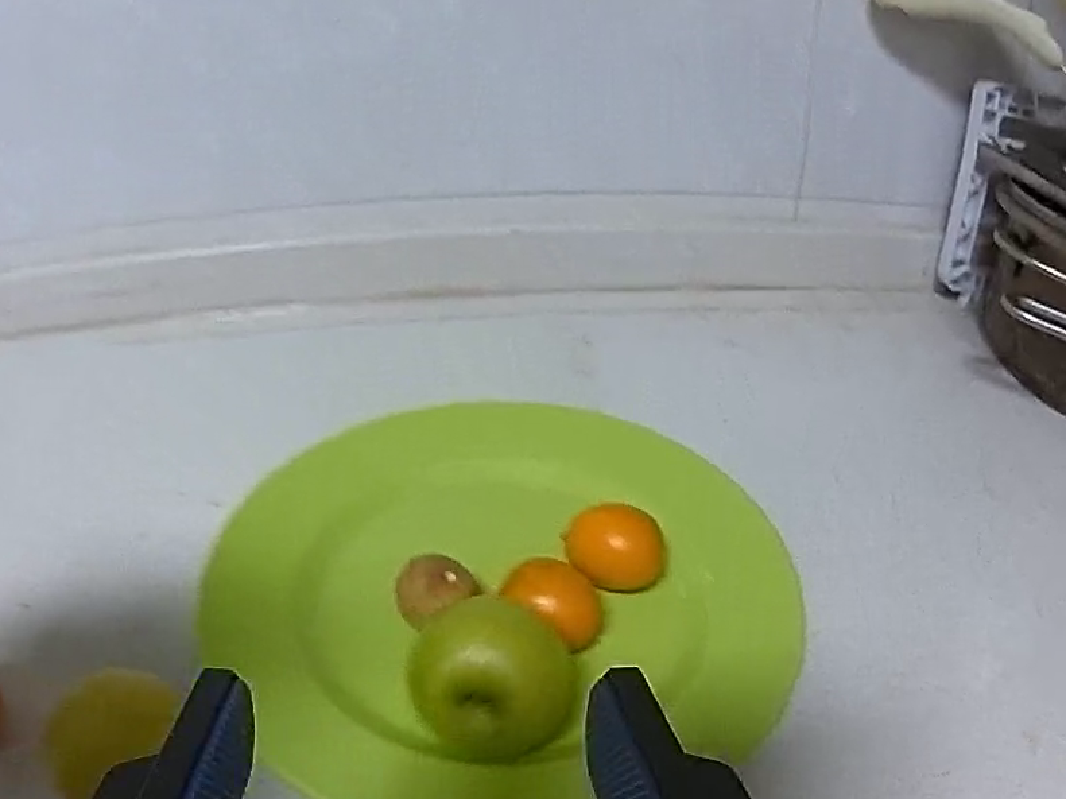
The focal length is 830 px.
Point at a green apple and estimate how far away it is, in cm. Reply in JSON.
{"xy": [492, 677], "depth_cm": 22.8}
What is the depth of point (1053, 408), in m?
0.403
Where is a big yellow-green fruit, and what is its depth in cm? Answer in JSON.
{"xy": [119, 713], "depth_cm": 22.1}
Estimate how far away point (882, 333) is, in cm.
47.7
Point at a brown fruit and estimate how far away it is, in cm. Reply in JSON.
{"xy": [433, 580], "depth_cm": 28.4}
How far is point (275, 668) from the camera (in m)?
0.271
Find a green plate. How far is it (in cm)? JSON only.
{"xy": [485, 481], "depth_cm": 36.1}
